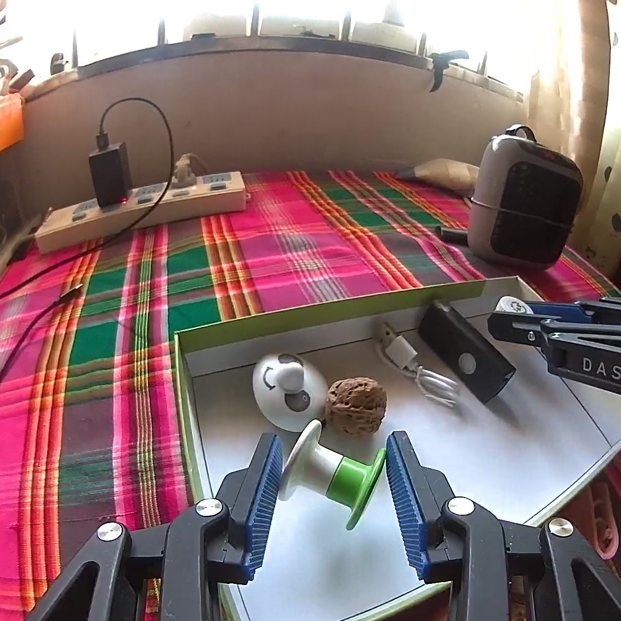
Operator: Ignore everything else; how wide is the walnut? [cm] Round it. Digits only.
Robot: 3
